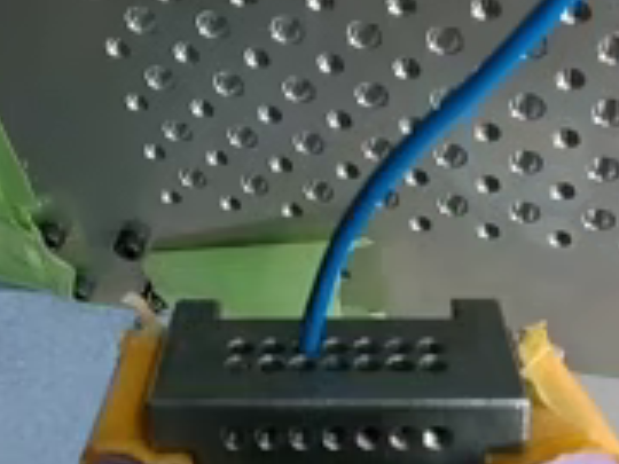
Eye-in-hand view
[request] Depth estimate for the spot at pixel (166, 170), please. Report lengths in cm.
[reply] 32.3
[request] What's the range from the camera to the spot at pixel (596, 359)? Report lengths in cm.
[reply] 34.3
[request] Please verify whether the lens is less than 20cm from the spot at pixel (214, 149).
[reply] no
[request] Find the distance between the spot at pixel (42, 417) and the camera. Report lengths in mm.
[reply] 458
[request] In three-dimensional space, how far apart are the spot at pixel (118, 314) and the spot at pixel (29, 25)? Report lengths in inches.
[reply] 5.5
